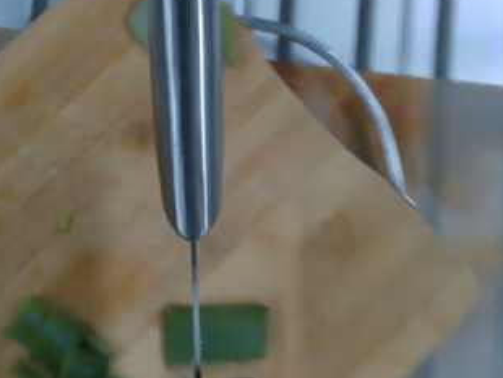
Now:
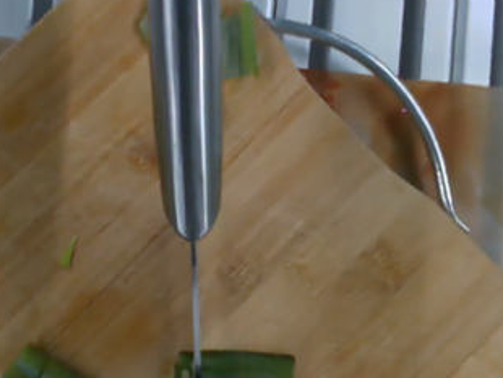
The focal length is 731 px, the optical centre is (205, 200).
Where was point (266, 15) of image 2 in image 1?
[238, 12]
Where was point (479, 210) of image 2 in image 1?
[422, 187]
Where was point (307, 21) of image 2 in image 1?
[274, 18]
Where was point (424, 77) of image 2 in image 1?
[376, 68]
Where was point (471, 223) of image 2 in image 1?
[417, 199]
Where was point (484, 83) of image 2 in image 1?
[429, 75]
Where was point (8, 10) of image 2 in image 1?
[10, 4]
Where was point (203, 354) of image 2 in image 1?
[183, 307]
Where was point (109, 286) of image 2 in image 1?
[101, 247]
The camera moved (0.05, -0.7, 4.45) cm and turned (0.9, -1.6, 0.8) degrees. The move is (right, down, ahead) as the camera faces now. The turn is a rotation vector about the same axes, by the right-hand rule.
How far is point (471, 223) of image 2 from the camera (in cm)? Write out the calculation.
In image 1: (417, 199)
Lens distortion: small
With the camera's turn undone = (417, 199) rotated by (-0.9, 1.6, -0.8) degrees = (439, 207)
Shift in x = 439 − 471 = -32 px
Pixels from centre = 439 − 205 = 234 px
Depth = (focal length × move right − pixels from centre × move ahead) / shift = (731 × 0.05 − 234 × 4.45) / (-32) = (36.55 − 1041.3) / (-32) = -1004.75 / (-32) = 31.4 cm
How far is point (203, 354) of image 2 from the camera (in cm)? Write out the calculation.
In image 1: (183, 307)
Lens distortion: small
With the camera's turn undone = (183, 307) rotated by (-0.9, 1.6, -0.8) degrees = (205, 319)
Shift in y = 319 − 354 = -35 px
Pixels from centre = 319 − 200 = 119 px
Depth = (focal length × move down − pixels from centre × move ahead) / shift = (731 × (-0.7) − 119 × 4.45) / (-35) = (-511.7 − 529.55) / (-35) = -1041.25 / (-35) = 29.8 cm
